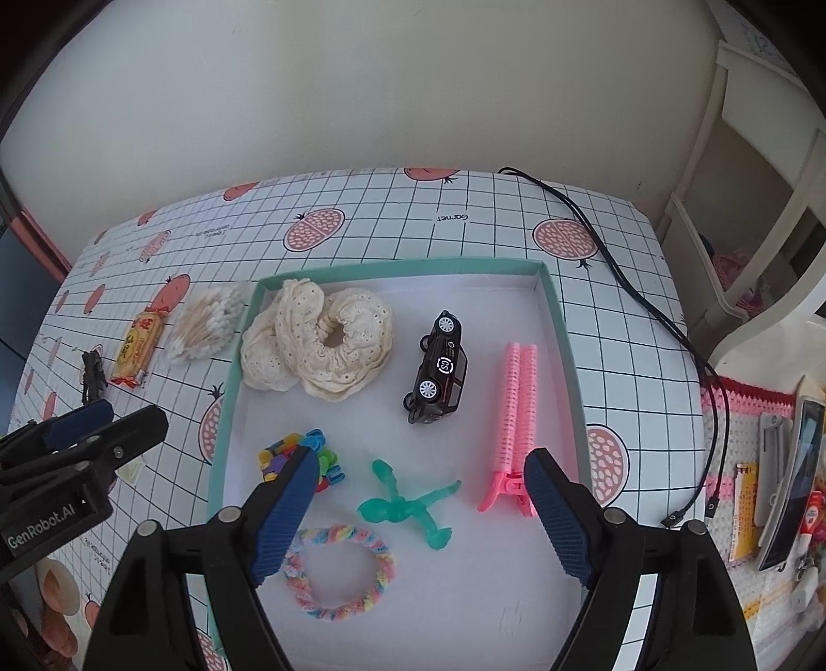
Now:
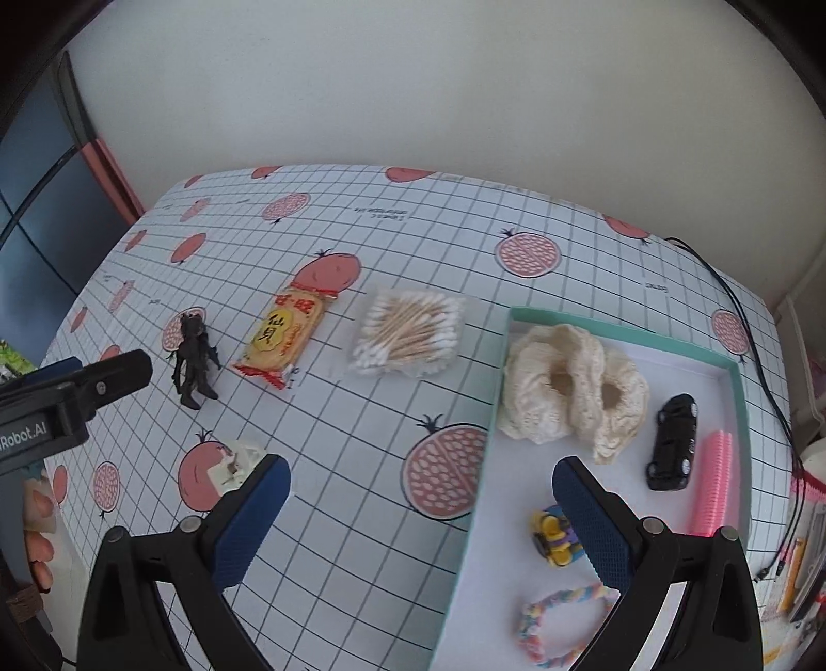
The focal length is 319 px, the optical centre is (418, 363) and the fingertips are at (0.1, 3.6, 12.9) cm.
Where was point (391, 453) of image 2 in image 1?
[193, 420]
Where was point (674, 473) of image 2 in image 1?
[417, 399]
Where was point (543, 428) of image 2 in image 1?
[265, 373]
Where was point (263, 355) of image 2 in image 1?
[122, 366]
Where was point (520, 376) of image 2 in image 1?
[249, 334]
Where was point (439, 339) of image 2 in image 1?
[211, 323]
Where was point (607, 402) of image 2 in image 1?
[335, 339]
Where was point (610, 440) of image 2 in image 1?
[341, 375]
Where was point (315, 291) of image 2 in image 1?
[156, 311]
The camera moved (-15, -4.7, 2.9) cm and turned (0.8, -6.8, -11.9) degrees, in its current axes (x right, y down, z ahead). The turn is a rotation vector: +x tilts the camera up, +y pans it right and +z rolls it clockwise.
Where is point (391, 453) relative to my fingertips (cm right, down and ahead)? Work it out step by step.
In image 1: (193, 420)
Lens distortion: too large to triangulate
Estimated depth ≈ 20.7 cm
Right of the camera ≈ -1.8 cm
Down from the camera ≈ 6.0 cm
From the fingertips = (right, down, depth) - fingertips = (-1.8, 6.0, 20.7) - (0.1, 3.6, 12.9) = (-1.9, 2.4, 7.8) cm
Between the fingers? no
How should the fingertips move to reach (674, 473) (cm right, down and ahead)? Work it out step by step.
In image 1: (417, 399)
Lens distortion: too large to triangulate
Estimated depth ≈ 14.7 cm
Right of the camera ≈ 16.6 cm
Down from the camera ≈ 7.1 cm
From the fingertips = (right, down, depth) - fingertips = (16.6, 7.1, 14.7) - (0.1, 3.6, 12.9) = (16.5, 3.5, 1.8) cm
Between the fingers? no
